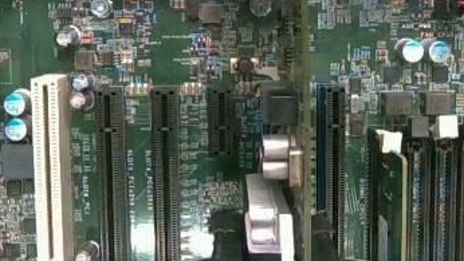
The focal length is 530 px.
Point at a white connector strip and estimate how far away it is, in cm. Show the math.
Pixel: (48, 89)
Edge pixels: (35, 187), (71, 186)
Span in pixels = √((71 - 35)² + (187 - 186)²) = 36 px
Actual span ≈ 1.3 cm
Distance from the camera = focal length · actual span / span in pixels = 530 · 1.3 / 36 = 19.1 cm
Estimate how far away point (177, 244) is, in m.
0.199
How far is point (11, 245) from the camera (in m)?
0.196
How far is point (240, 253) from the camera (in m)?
0.118
